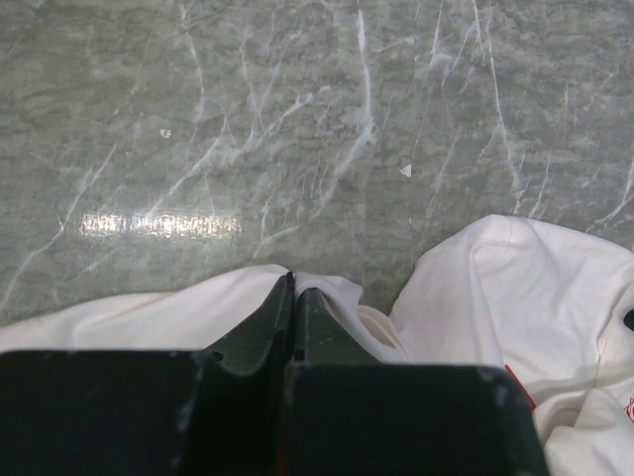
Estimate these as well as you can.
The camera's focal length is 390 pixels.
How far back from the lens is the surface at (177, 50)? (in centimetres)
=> Around 27.1 cm
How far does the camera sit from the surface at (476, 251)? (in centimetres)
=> Around 29.2 cm
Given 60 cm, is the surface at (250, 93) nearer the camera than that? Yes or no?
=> Yes
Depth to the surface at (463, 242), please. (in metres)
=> Around 0.292 m
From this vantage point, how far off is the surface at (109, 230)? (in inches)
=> Around 10.2 in
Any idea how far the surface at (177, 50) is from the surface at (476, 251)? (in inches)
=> Around 10.3 in
